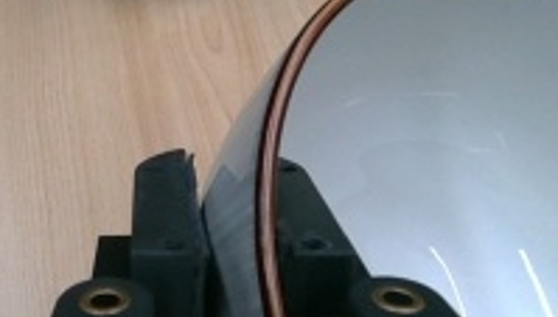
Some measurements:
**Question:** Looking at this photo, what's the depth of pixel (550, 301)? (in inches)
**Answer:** About 7.1 inches

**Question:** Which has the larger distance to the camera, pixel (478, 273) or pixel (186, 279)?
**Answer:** Pixel (478, 273)

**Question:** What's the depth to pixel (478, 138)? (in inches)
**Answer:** About 7.0 inches

